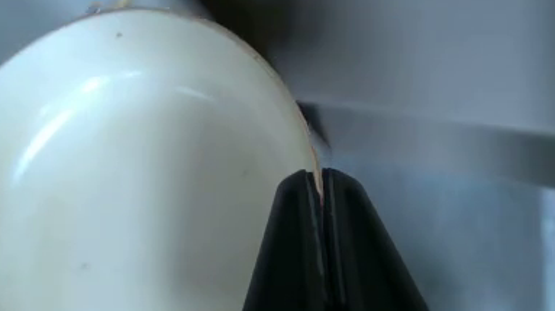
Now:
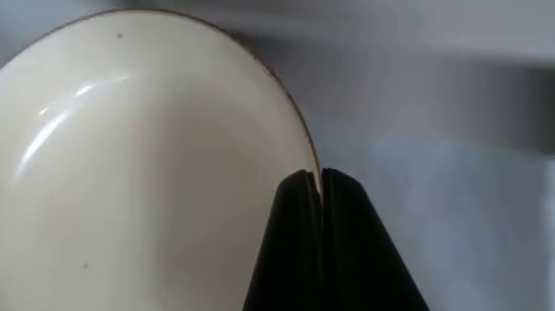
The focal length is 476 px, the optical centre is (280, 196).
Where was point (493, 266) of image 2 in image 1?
[497, 269]
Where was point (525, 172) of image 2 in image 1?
[521, 198]
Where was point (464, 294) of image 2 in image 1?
[475, 290]
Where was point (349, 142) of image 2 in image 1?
[388, 173]
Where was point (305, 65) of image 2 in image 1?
[357, 118]
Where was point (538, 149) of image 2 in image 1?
[524, 181]
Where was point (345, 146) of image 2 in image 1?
[385, 176]
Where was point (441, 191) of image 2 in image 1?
[458, 211]
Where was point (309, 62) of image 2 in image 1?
[361, 116]
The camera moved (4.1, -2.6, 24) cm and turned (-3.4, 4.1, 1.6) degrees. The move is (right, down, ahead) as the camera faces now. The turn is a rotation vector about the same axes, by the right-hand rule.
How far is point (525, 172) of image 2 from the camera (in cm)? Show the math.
Match in image 1: (521, 198)
Lens distortion: small
Without the rotation = (521, 198) rotated by (3.4, -4.1, -1.6) degrees = (480, 164)
Disparity in x = 480 - 525 = -45 px
Pixels from centre = 480 - 280 = 200 px
Depth = (focal length * move right - pixels from centre * move ahead) / disparity = (476 * 4.1 - 200 * 24) / (-45) = (1951.6 - 4800) / (-45) = -2848.4 / (-45) = 63.3 cm
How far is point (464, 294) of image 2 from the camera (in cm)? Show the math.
Match in image 1: (475, 290)
Lens distortion: small
Without the rotation = (475, 290) rotated by (3.4, -4.1, -1.6) degrees = (437, 254)
Disparity in y = 254 - 294 = -40 px
Pixels from centre = 254 - 196 = 58 px
Depth = (focal length * move down - pixels from centre * move ahead) / disparity = (476 * (-2.6) - 58 * 24) / (-40) = (-1237.6 - 1392) / (-40) = -2629.6 / (-40) = 65.7 cm
